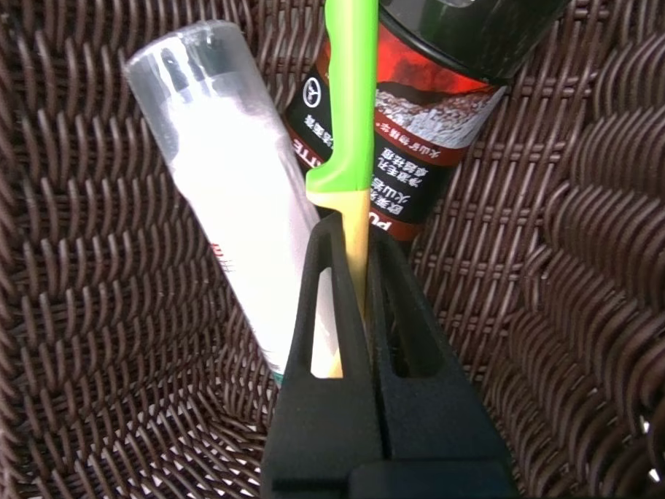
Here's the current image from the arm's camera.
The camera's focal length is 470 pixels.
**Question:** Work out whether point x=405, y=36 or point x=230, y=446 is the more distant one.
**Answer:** point x=230, y=446

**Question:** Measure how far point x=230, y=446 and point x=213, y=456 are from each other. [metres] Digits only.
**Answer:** 0.011

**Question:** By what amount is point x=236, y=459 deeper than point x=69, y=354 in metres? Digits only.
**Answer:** 0.050

